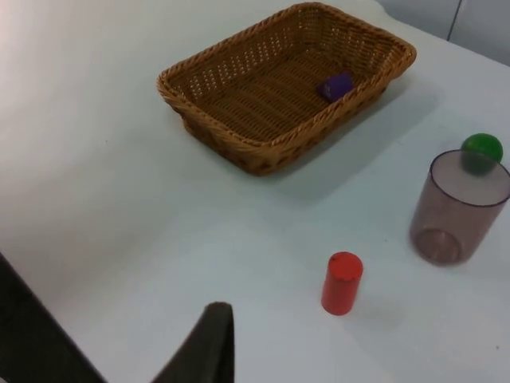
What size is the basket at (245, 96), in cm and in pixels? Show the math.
True size ≈ 29.3 cm
Edges: (192, 134), (391, 33)
Apparent size = √((391 − 192)² + (134 − 33)²) = 223 px
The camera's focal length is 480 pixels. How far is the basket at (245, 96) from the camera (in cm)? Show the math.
Distance from the camera = focal length × true size ÷ apparent size = 480 × 29.3 ÷ 223 = 63.1 cm
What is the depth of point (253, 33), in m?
0.652
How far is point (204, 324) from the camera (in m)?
0.100
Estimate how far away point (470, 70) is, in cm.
70.5
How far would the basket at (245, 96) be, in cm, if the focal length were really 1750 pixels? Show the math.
Distance from the camera = focal length × true size ÷ apparent size = 1750 × 29.3 ÷ 223 = 229.9 cm
